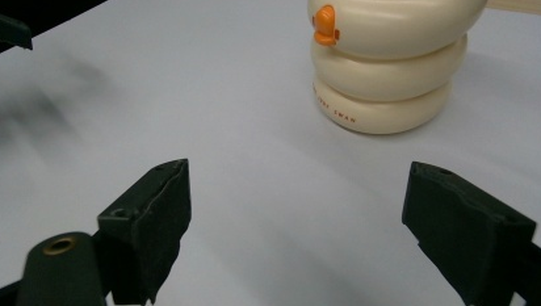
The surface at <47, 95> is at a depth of 0.345 m.
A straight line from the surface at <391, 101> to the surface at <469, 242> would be 0.134 m long.
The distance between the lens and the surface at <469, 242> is 0.069 m.
